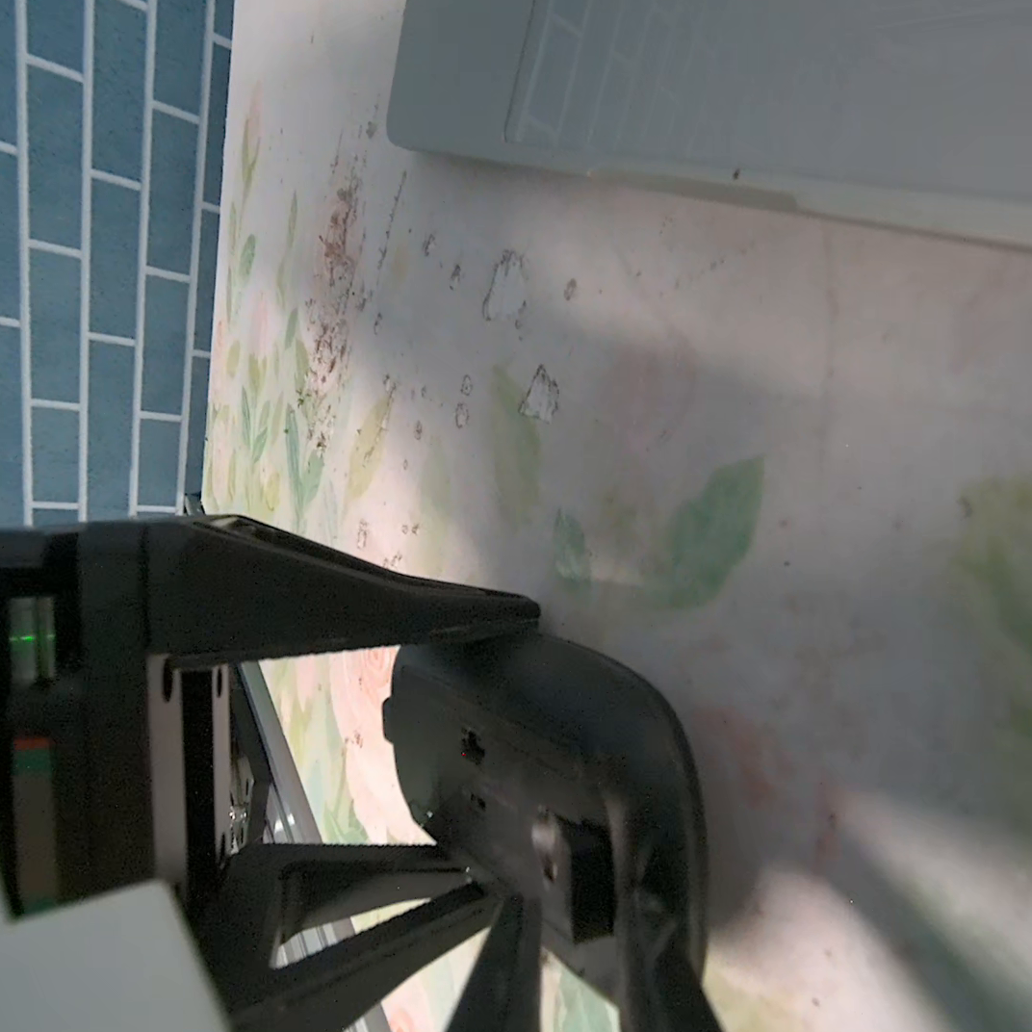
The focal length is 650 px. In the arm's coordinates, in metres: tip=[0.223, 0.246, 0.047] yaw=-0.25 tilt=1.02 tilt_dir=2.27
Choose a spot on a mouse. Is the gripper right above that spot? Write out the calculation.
Mouse: at (589, 739)
Where the gripper would land: (676, 877)
Offset right in the picture ≈ -0.016 m
Offset up in the picture ≈ 0.019 m
Picture right, in the arm's axes = (cos(yaw), sin(yaw)) = (cos(-0.25), sin(-0.25)) = (0.969, -0.247)
Picture up, in the arm's axes = (-sin(yaw), cos(yaw)) = (0.247, 0.969)
Move = offset right × picture right + offset up × picture up = -0.016 × (0.969, -0.247) + 0.019 × (0.247, 0.969) = (-0.011, 0.022) m
New position = tip + move = (0.223, 0.246) + (-0.011, 0.022) = (0.212, 0.268) m
Distance to move = √((-0.011)² + 0.022²) = 0.025 m
Lined up (within 0.02 m)? 0.025 ≥ 0.02, so no
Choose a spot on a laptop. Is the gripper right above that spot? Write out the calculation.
Laptop: at (928, 100)
Where the gripper would land: (676, 877)
Offset right in the picture ≈ 0.040 m
Offset up in the picture ≈ 0.107 m
Picture right, in the arm's axes = (cos(yaw), sin(yaw)) = (cos(-0.25), sin(-0.25)) = (0.969, -0.247)
Picture up, in the arm's axes = (-sin(yaw), cos(yaw)) = (0.247, 0.969)
Move = offset right × picture right + offset up × picture up = 0.040 × (0.969, -0.247) + 0.107 × (0.247, 0.969) = (0.065, 0.094) m
New position = tip + move = (0.223, 0.246) + (0.065, 0.094) = (0.288, 0.340) m
Distance to move = √(0.065² + 0.094²) = 0.114 m
Lined up (within 0.02 m)? 0.114 ≥ 0.02, so no
